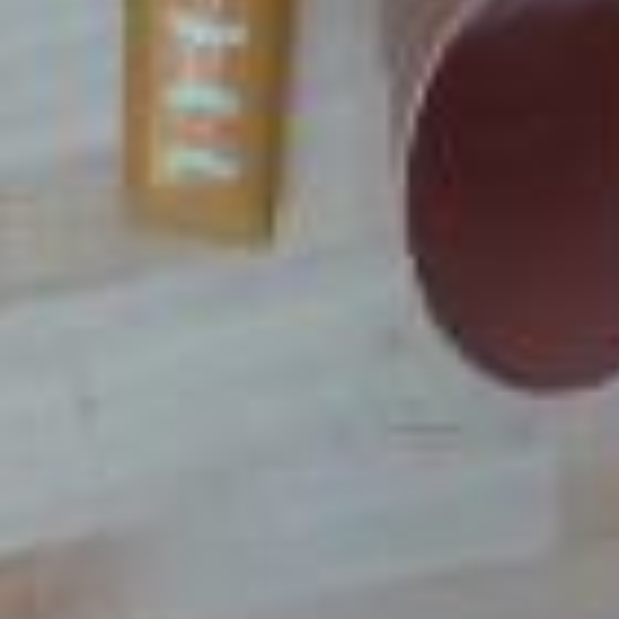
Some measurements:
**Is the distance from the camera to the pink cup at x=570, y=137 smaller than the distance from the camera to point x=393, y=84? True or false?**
false

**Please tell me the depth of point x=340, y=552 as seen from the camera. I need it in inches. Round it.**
Depth: 15 in.

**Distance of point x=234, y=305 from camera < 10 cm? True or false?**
false

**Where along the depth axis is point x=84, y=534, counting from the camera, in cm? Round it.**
I'd say 38 cm.

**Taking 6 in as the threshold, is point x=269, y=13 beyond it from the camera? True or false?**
true

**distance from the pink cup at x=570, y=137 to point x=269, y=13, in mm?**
Just about 94 mm.

